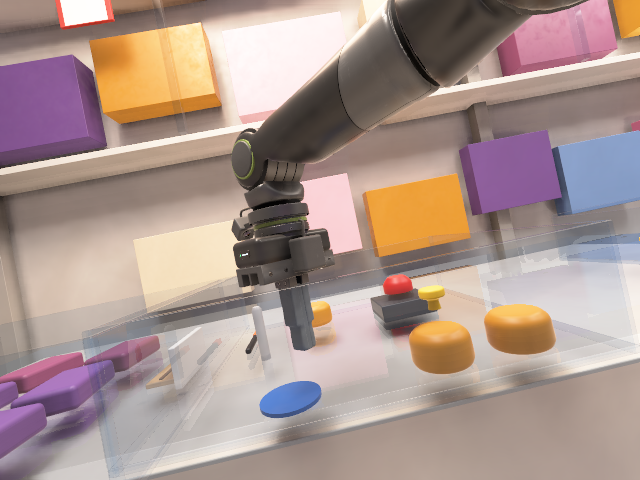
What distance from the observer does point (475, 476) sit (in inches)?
12.99

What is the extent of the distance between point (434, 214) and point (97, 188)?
1457 mm

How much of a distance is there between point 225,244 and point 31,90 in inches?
38.57

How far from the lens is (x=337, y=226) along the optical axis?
1.284m

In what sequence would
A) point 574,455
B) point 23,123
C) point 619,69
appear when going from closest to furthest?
point 574,455
point 23,123
point 619,69

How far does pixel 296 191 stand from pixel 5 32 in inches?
73.92

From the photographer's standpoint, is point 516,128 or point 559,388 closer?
point 559,388

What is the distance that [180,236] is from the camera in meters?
1.252

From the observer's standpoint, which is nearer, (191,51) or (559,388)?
(559,388)

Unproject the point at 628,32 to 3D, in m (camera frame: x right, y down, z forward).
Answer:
(1.431, -0.962, 1.443)

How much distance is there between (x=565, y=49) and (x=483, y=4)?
168.2 centimetres

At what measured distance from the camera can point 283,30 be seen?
4.224 feet

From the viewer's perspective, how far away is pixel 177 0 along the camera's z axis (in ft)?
4.493

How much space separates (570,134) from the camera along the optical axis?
1.470 meters

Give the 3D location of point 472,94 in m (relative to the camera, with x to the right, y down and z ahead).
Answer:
(0.628, -0.599, 1.281)

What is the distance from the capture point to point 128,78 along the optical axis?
1252mm

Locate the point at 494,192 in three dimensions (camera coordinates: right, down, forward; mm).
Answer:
(741, -202, 1321)

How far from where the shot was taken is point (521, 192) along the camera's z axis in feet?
4.352

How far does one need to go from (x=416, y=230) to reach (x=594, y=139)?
2.892 feet

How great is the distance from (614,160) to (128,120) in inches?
83.03

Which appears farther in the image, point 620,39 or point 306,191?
point 620,39

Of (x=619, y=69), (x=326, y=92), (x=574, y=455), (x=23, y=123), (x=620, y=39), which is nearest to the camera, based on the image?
(x=326, y=92)

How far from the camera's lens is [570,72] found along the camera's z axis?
126.1 cm
